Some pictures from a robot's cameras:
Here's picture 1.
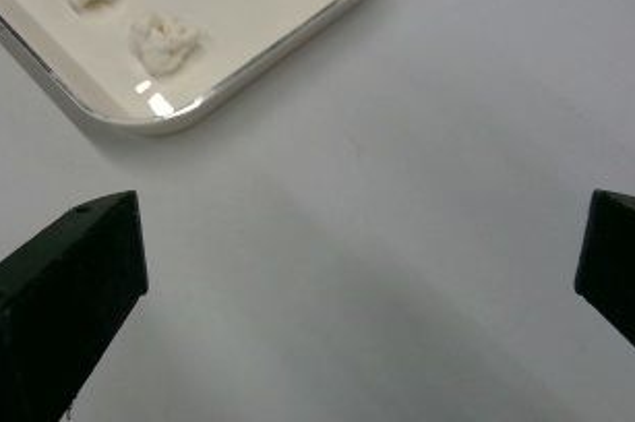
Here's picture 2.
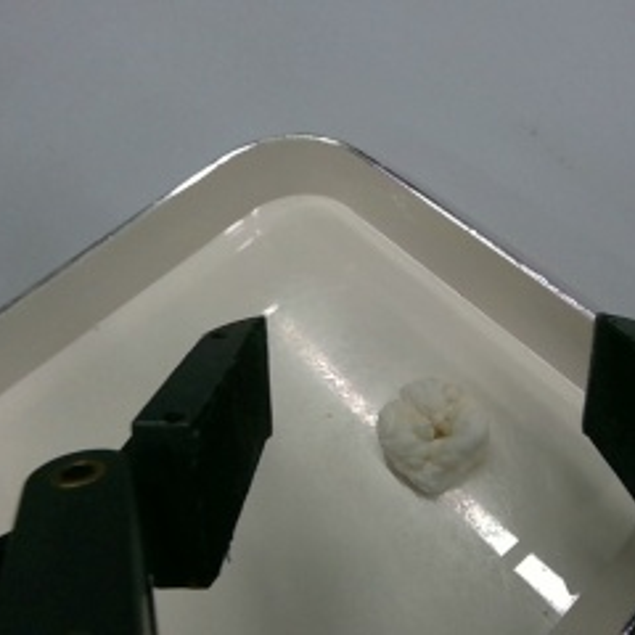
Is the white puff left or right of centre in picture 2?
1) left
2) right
2
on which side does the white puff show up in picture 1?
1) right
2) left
2
